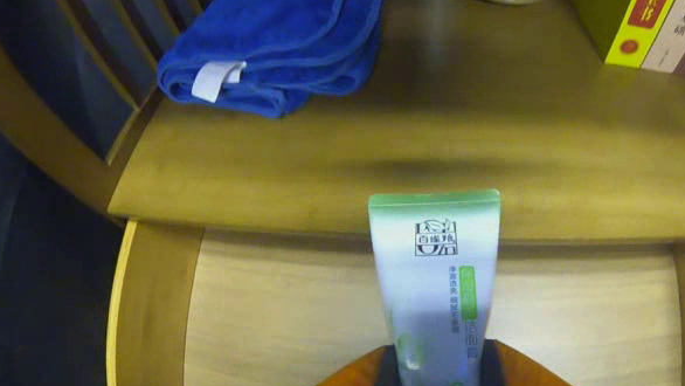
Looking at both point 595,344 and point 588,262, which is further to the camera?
point 588,262

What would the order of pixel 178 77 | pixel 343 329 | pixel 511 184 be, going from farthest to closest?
pixel 343 329, pixel 178 77, pixel 511 184

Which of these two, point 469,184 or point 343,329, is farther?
point 343,329

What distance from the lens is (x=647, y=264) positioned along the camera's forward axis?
0.28 m

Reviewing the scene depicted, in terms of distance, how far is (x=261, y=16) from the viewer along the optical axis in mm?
271

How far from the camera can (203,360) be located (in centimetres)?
33.2

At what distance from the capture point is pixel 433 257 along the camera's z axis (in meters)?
0.11

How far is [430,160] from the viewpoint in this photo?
9.85 inches

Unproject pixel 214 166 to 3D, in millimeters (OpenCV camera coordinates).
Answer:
(-101, -23, 289)

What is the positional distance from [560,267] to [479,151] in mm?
163

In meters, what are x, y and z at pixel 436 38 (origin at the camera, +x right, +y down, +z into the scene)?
(0.079, -0.166, 0.321)

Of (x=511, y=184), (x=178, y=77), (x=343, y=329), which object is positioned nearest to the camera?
(x=511, y=184)

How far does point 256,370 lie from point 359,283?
14.0cm

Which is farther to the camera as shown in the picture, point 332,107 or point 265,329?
point 265,329

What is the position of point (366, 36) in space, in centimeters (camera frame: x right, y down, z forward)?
(1.2, -13.7, 27.2)

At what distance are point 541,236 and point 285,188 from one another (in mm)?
171

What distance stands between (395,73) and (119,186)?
10.51 inches

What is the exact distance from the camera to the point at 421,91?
0.29 m

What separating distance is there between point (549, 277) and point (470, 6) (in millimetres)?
328

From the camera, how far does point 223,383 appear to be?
1.048 ft

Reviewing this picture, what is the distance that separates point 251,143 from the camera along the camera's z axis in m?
0.29

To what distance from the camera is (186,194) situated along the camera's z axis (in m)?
0.28

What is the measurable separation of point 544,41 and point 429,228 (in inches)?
12.02
